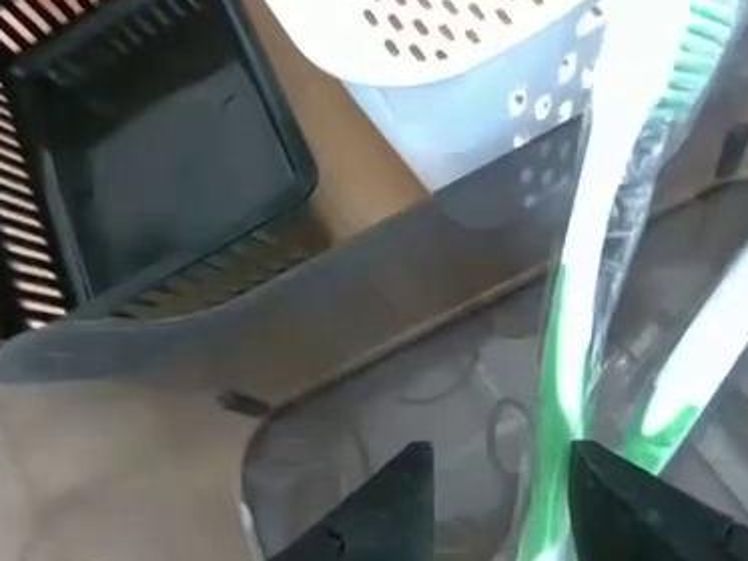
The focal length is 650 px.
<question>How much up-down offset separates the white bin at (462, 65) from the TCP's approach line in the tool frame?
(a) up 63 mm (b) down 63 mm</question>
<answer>a</answer>
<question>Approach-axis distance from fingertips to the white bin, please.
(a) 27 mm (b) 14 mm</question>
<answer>b</answer>
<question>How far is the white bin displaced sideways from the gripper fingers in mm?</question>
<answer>Left 7 mm.</answer>
